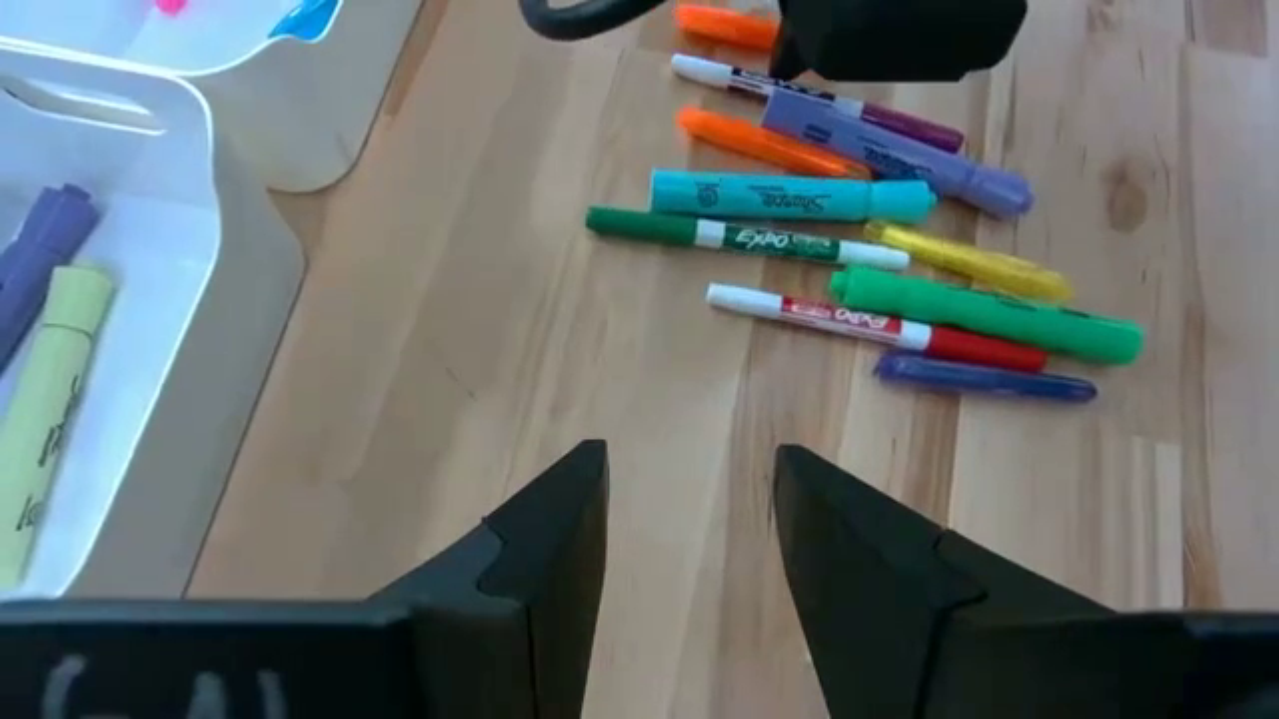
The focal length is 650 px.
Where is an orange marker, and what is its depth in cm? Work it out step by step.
Position in the image: (716, 128)
Edges: (677, 114), (862, 179)
Span in pixels = √((862 - 677)² + (179 - 114)²) = 196 px
Real span ≈ 8.8 cm
Distance = focal length · real span / span in pixels = 650 · 8.8 / 196 = 29.2 cm
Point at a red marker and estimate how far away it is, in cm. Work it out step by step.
Position in the image: (944, 342)
Edges: (706, 296), (1045, 362)
Span in pixels = √((1045 - 706)² + (362 - 296)²) = 345 px
Real span ≈ 13.8 cm
Distance = focal length · real span / span in pixels = 650 · 13.8 / 345 = 26.0 cm
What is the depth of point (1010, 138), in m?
0.30
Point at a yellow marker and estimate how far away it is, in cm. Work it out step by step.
Position in the image: (1002, 270)
Edges: (865, 235), (1072, 291)
Span in pixels = √((1072 - 865)² + (291 - 235)²) = 214 px
Real span ≈ 8.8 cm
Distance = focal length · real span / span in pixels = 650 · 8.8 / 214 = 26.7 cm
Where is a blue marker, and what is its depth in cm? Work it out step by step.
Position in the image: (690, 192)
Edges: (652, 191), (934, 203)
Span in pixels = √((934 - 652)² + (203 - 191)²) = 282 px
Real span ≈ 12.0 cm
Distance = focal length · real span / span in pixels = 650 · 12.0 / 282 = 27.7 cm
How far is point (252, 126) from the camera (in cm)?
23.4
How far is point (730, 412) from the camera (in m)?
0.26
